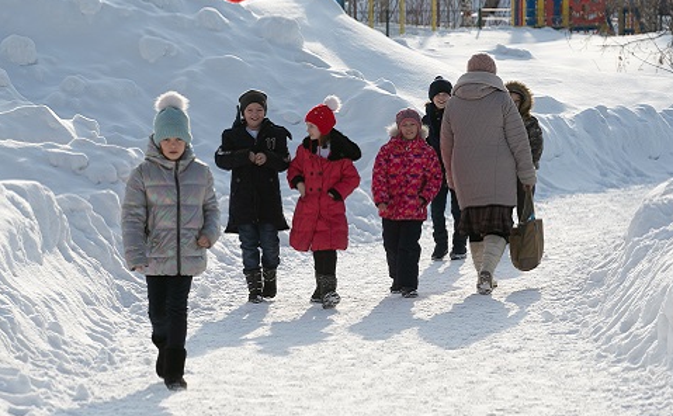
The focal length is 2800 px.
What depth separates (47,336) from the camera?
14.6 meters

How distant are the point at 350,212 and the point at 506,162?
6193mm

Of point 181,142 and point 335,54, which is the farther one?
point 335,54

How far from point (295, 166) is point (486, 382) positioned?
5174mm

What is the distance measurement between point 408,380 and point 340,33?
25.3 m

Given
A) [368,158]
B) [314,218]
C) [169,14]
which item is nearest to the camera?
[314,218]

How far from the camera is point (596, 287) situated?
18174mm

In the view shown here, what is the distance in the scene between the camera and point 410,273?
1863 centimetres

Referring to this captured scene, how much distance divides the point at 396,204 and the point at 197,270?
209 inches

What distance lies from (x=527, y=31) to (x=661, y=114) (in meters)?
41.4

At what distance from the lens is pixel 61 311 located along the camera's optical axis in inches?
619

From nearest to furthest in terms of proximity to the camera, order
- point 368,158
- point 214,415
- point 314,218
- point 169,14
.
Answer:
point 214,415
point 314,218
point 368,158
point 169,14

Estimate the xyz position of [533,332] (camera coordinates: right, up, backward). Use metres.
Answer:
(1.13, -0.72, -16.15)

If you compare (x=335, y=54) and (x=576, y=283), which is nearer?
(x=576, y=283)

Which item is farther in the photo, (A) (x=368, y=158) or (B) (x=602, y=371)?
(A) (x=368, y=158)

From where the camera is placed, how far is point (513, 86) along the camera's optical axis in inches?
780

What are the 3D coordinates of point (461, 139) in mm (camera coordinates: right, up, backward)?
(832, 454, -18631)

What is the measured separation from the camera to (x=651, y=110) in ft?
118

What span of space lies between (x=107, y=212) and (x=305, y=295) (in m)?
1.92

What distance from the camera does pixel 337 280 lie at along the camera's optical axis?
20.3m

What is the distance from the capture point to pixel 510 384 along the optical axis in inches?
536

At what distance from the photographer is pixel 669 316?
45.6ft

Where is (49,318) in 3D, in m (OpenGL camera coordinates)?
(-1.55, -0.60, -15.17)
